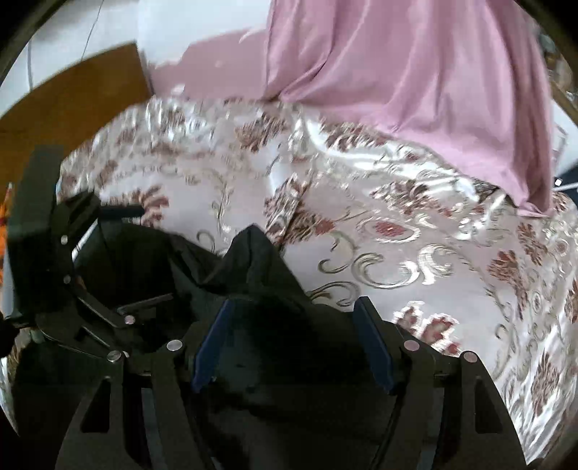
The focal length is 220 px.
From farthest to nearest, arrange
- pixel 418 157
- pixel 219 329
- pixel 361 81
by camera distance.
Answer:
pixel 361 81
pixel 418 157
pixel 219 329

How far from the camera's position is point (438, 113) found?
49.6 centimetres

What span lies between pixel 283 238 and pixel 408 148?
44.3 cm

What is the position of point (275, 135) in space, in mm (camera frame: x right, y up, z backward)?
(-36, 241, -454)

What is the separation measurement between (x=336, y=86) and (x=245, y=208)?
23.22 inches

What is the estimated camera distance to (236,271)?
17.7cm

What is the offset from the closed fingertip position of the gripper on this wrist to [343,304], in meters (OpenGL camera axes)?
(0.053, -0.026, -0.089)

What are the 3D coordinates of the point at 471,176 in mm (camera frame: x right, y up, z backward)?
(503, 186, -445)

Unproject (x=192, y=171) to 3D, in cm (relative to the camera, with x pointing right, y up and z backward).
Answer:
(-17.8, 13.0, -35.8)

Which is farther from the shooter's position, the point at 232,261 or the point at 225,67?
the point at 225,67

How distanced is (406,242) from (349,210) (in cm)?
12.2

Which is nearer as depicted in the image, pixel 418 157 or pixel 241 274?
pixel 241 274

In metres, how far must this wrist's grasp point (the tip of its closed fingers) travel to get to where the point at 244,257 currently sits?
0.070

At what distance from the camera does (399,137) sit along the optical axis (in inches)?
21.06

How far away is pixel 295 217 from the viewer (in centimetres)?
33.5

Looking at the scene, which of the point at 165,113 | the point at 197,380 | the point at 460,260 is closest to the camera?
the point at 197,380

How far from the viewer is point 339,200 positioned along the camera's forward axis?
0.375m

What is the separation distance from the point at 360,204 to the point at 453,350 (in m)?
0.279

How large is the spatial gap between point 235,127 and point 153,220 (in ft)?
1.233

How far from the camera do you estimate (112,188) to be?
0.329 m

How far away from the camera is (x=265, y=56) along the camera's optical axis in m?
0.535

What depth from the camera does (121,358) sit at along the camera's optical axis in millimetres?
58

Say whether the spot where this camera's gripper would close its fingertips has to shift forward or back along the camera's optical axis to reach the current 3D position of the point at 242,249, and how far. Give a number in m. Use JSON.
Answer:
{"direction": "forward", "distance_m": 0.054}

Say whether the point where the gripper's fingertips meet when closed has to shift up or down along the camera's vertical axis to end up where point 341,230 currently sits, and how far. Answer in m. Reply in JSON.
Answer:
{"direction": "up", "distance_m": 0.053}

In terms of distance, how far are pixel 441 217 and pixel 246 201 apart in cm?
37.0

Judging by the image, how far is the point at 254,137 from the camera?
0.497m
